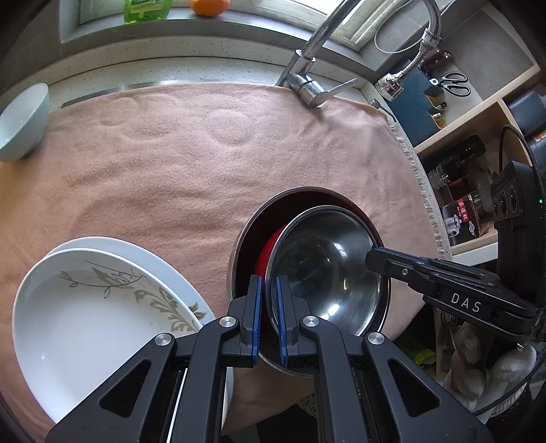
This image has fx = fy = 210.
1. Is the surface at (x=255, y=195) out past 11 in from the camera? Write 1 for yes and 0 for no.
0
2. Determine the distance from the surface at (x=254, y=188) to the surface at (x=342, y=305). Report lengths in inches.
I get 5.6 in.
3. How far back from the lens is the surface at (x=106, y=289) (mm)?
Roughly 112 mm from the viewpoint.
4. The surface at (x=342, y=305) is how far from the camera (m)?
It's about 0.169 m away.
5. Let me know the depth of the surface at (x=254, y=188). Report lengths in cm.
It's roughly 21.5 cm from the lens.
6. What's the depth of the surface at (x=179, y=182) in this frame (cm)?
18.4 cm or so.
